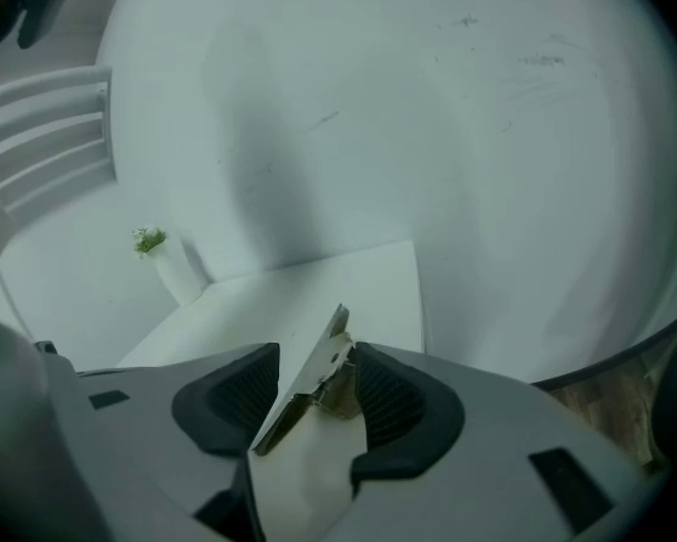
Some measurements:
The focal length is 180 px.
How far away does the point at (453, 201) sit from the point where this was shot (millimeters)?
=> 311mm
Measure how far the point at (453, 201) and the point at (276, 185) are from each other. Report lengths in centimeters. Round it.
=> 38cm
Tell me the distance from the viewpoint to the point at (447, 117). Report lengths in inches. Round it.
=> 9in
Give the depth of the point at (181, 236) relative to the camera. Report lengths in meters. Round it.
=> 0.61m
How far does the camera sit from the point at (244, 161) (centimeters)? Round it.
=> 37cm
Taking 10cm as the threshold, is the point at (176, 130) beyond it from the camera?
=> yes
